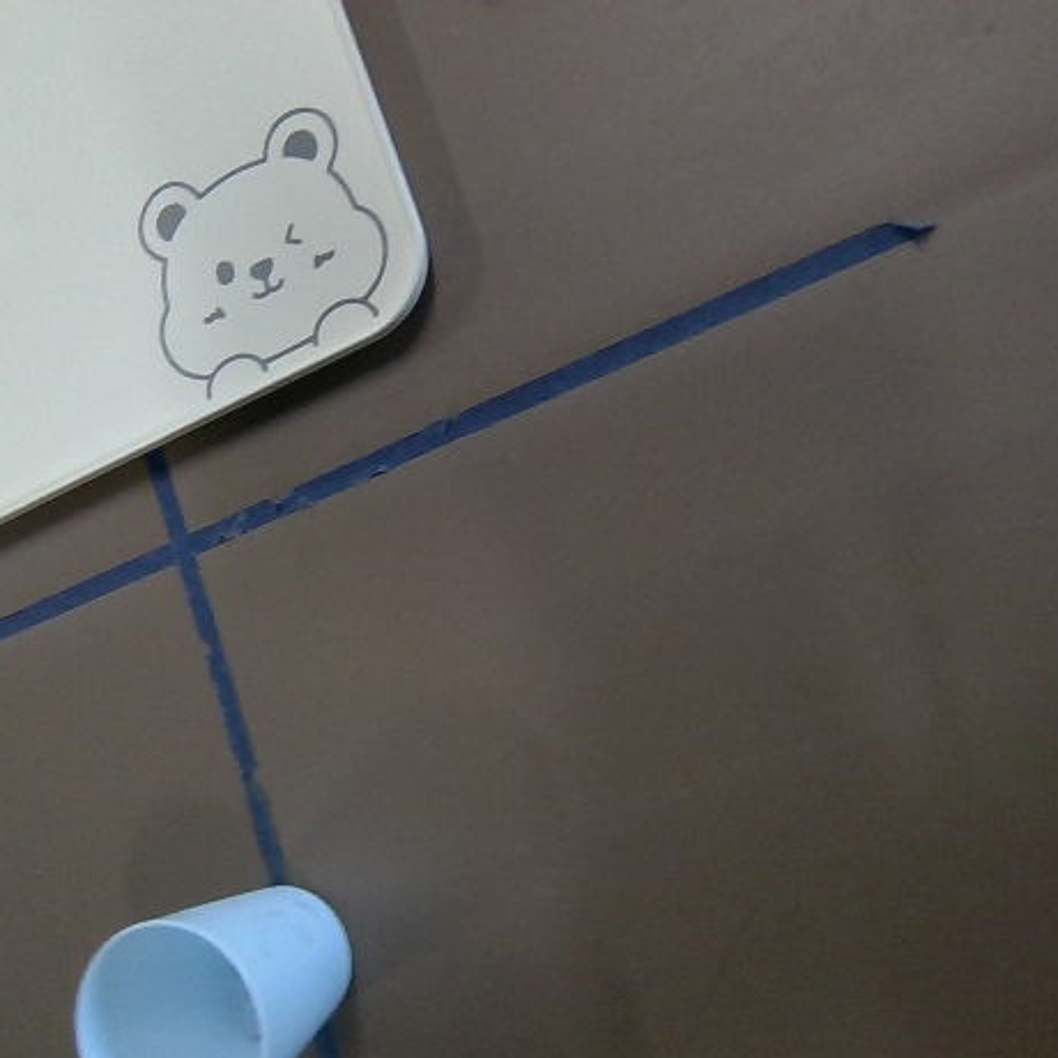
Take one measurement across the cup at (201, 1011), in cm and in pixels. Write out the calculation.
True size ≈ 10.1 cm
Edge pixels: (78, 1044), (351, 971)
Size in the image = sqrt((351 - 78)^2 + (1044 - 971)^2) = 283 px
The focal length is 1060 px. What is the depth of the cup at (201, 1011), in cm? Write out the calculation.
Distance from the camera = focal length * true size / size in the image = 1060 * 10.1 / 283 = 37.8 cm
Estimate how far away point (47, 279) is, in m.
0.488
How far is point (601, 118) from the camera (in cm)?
40.6
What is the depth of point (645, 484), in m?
0.397
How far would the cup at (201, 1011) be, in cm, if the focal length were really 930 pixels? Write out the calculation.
Distance from the camera = focal length * true size / size in the image = 930 * 10.1 / 283 = 33.2 cm
